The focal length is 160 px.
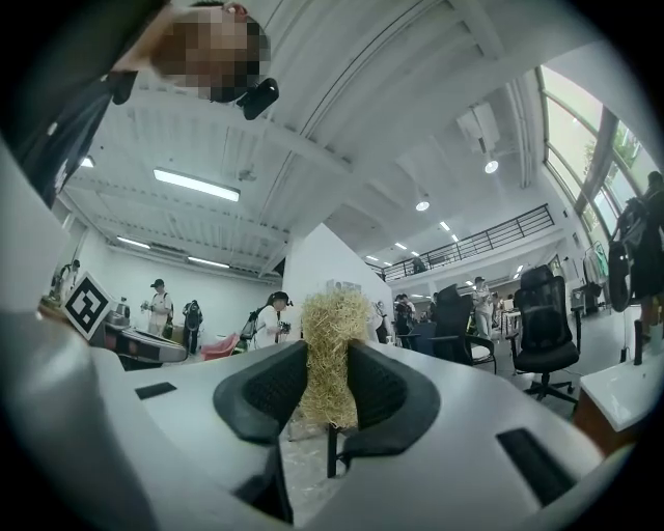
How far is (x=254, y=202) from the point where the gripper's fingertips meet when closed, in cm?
271.1

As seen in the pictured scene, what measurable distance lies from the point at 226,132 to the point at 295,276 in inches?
88.57

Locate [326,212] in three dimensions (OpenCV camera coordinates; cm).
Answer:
(-4.4, -72.1, 217.9)

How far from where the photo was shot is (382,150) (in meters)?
1.32

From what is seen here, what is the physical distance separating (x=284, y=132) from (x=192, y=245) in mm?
4044

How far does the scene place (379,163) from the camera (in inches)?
55.23

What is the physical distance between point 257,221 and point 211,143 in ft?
5.26

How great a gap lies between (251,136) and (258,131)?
28.3cm

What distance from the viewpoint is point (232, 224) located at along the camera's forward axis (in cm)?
266.1

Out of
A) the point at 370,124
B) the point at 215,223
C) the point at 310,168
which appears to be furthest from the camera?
the point at 215,223

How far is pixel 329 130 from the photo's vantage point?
4.321ft

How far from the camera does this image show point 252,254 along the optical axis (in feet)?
13.94

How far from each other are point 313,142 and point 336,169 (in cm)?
38.5

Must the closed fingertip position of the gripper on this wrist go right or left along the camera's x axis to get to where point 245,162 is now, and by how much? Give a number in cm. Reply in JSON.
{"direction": "left", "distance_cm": 102.8}

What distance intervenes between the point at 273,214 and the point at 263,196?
44.6 centimetres

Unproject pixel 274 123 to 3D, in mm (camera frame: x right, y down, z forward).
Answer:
(-535, -1355, 1189)

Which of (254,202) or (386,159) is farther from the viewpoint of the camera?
(254,202)

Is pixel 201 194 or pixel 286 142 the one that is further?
pixel 201 194

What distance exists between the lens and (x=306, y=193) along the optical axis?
2.17 metres

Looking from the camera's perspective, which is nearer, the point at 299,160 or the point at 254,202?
the point at 299,160

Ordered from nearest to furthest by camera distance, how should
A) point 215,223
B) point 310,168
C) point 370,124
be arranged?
point 370,124, point 310,168, point 215,223

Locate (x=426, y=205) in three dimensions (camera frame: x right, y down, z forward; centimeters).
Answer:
(375.5, -218.2, 528.0)

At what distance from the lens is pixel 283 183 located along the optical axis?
6.501 ft

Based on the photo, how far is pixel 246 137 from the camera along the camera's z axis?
51.66 inches

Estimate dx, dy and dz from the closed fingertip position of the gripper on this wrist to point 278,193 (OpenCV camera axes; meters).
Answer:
(-0.745, -1.079, 2.051)

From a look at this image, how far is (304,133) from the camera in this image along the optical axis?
52.45 inches
